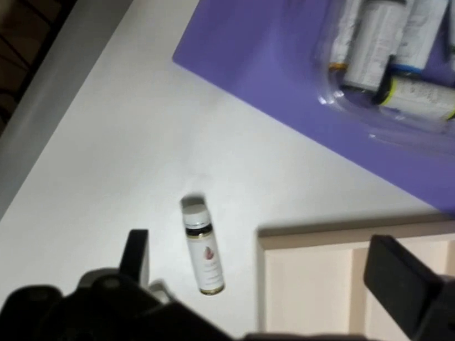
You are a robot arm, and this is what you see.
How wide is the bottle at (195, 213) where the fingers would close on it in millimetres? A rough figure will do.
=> 24 mm
